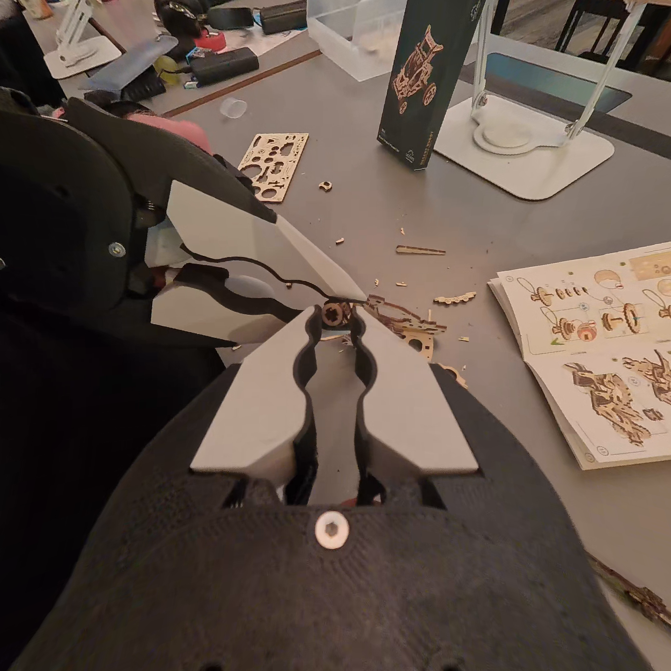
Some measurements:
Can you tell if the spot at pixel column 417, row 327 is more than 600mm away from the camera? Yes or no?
no
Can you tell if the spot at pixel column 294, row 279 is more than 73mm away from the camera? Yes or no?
yes
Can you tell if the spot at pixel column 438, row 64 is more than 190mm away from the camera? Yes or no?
yes
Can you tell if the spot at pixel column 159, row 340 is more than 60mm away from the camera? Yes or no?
yes
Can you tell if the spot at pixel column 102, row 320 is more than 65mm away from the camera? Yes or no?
yes
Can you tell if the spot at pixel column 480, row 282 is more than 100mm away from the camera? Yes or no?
yes
